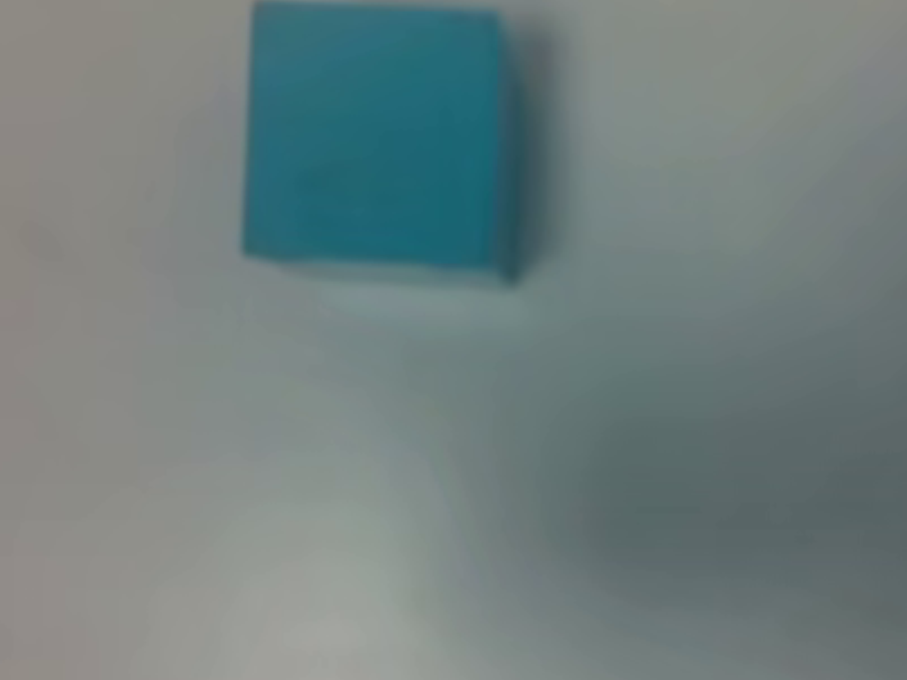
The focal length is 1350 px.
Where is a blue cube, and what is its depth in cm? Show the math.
Location: (383, 138)
Edges: (381, 266), (391, 5)
Size in pixels = sqrt((391 - 381)^2 + (266 - 5)^2) = 261 px
Real size: about 4.1 cm
Distance = focal length * real size / size in pixels = 1350 * 4.1 / 261 = 21.2 cm
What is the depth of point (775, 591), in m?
0.238
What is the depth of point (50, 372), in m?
0.248
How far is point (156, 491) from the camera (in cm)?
24.6
